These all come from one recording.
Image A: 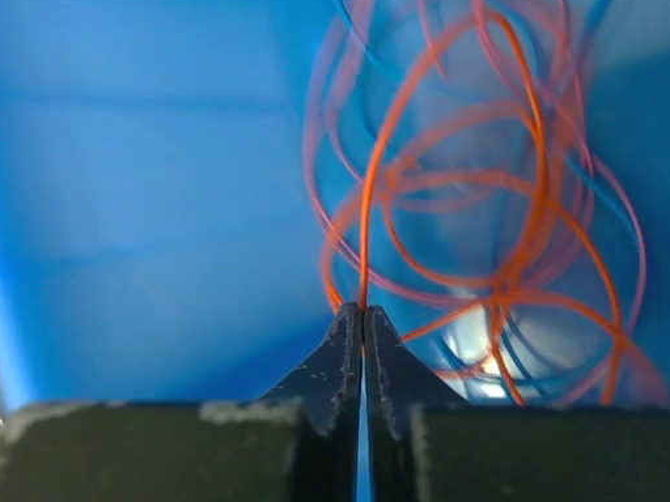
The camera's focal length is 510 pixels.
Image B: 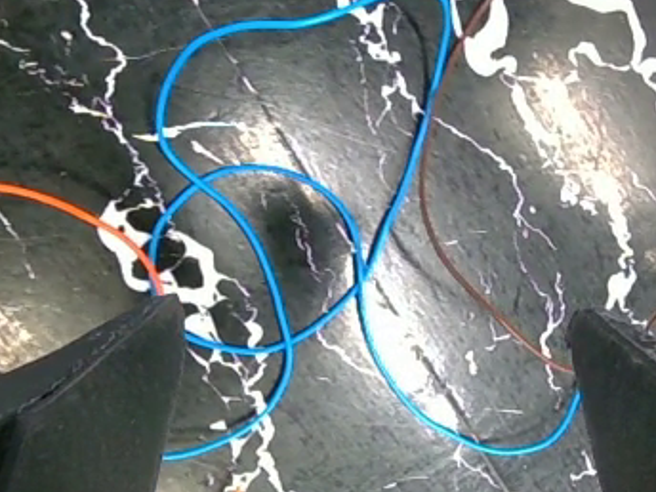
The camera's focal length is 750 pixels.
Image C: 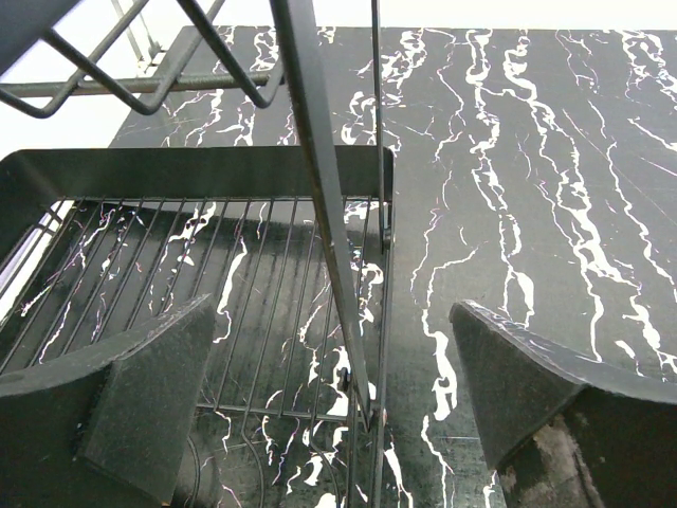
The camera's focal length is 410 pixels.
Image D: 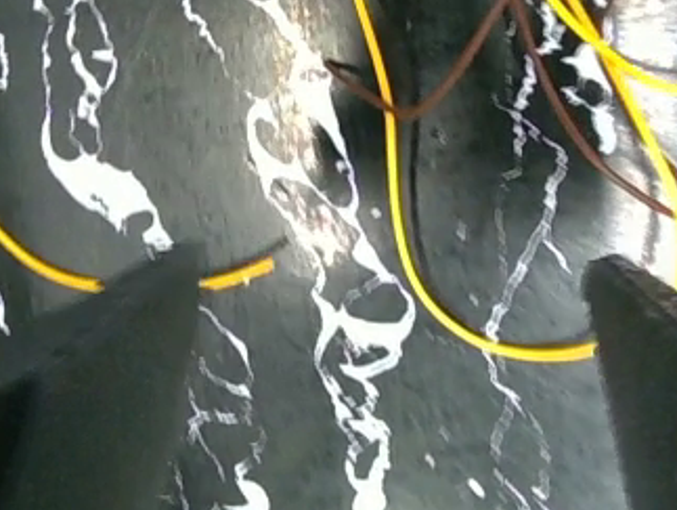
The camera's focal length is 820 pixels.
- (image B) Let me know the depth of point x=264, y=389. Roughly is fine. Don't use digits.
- Two hundred forty-five millimetres
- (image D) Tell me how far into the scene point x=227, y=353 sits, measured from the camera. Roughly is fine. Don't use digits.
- Two hundred twenty-eight millimetres
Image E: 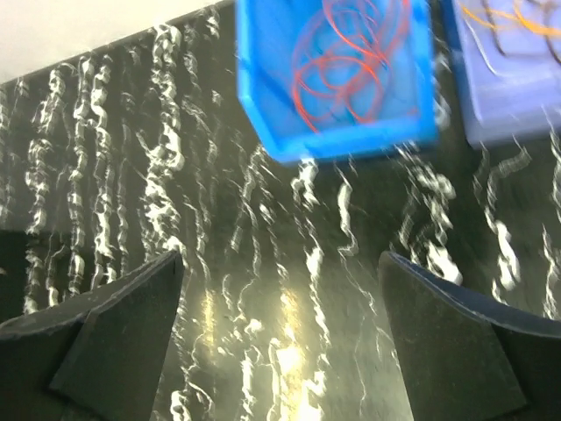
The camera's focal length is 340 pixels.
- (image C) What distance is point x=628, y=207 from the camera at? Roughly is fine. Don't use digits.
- Three hundred four millimetres
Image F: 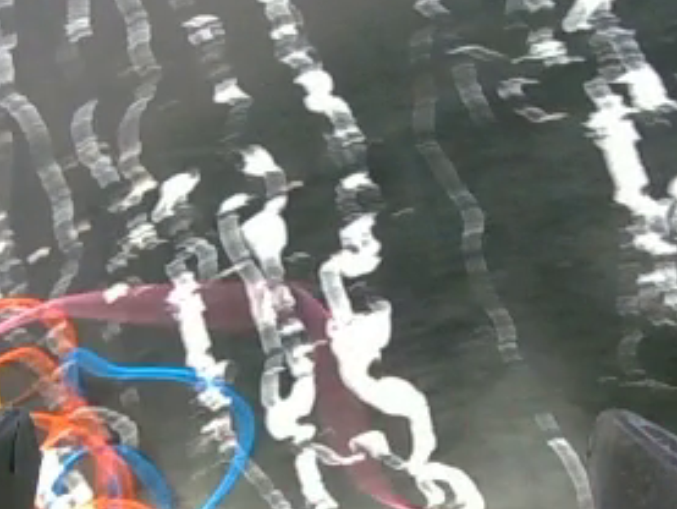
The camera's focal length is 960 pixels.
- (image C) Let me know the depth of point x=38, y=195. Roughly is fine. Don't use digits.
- Three hundred twelve millimetres
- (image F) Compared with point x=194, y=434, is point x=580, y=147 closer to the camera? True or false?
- True
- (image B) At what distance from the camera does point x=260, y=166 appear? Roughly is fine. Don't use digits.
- Two hundred thirty-five millimetres
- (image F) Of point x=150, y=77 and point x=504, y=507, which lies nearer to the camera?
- Point x=504, y=507
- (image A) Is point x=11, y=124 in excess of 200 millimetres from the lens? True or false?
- False
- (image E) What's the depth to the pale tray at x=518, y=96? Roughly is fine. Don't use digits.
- Three hundred three millimetres
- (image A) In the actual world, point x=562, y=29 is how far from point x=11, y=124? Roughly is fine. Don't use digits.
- One hundred thirty-five millimetres
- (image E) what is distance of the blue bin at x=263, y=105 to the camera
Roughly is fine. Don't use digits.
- Three hundred seven millimetres
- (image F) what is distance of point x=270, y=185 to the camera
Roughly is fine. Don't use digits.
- Four hundred three millimetres
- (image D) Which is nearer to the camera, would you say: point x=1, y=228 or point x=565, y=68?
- Point x=565, y=68
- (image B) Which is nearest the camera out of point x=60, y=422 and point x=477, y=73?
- Point x=60, y=422
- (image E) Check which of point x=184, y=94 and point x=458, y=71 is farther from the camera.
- Point x=184, y=94
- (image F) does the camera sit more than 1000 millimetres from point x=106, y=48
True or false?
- False
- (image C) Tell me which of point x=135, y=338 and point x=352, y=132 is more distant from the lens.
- Point x=352, y=132
